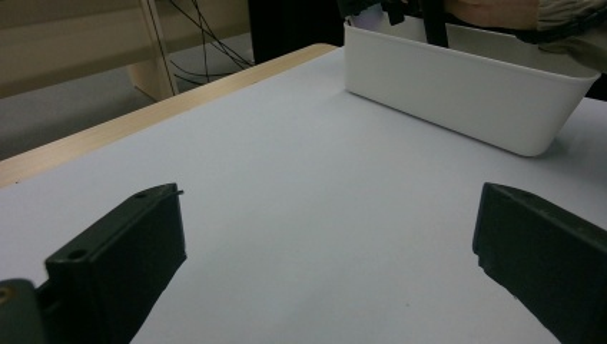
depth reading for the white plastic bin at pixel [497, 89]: 0.32 meters.
